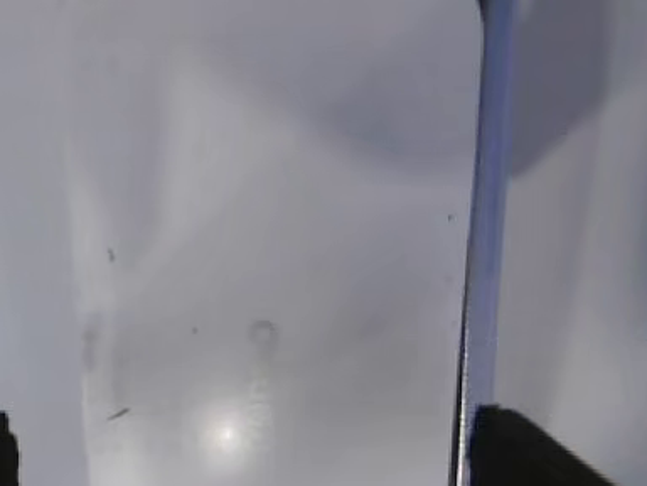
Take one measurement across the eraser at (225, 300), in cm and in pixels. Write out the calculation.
Real size ≈ 6.5 cm
Edges: (78, 300), (462, 300)
Size in the image = 462 − 78 = 384 px
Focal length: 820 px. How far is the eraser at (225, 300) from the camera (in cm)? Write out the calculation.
Distance from the camera = focal length × real size ÷ size in the image = 820 × 6.5 ÷ 384 = 13.9 cm
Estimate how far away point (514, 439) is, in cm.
10.6
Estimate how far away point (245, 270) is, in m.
0.14
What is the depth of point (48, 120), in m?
0.16
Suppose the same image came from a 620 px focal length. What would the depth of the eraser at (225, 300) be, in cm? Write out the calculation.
Distance from the camera = focal length × real size ÷ size in the image = 620 × 6.5 ÷ 384 = 10.5 cm
